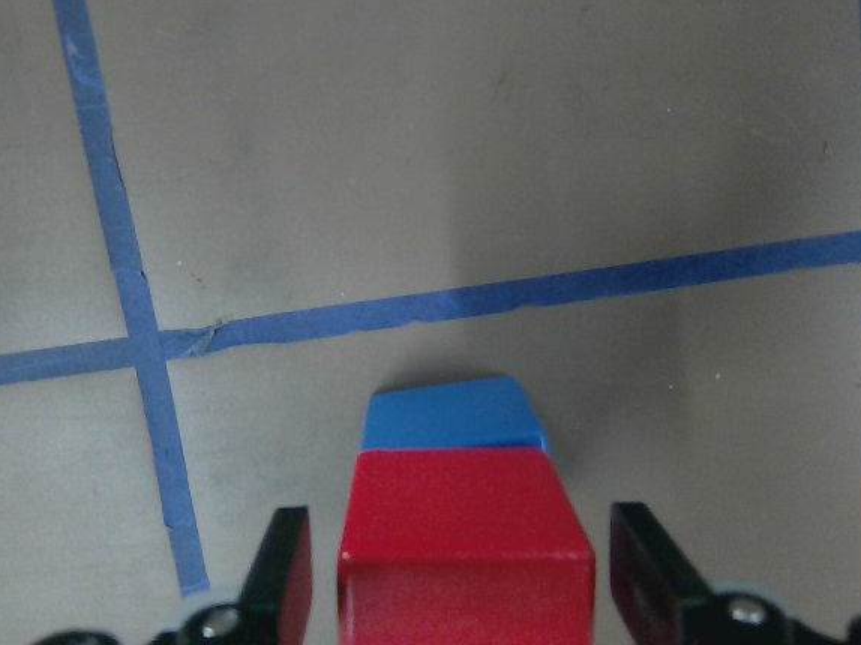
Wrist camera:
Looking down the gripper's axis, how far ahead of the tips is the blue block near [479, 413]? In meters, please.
~0.039 meters
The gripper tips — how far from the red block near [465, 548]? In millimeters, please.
~27 millimeters
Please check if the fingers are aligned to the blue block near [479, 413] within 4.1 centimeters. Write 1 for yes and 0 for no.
1
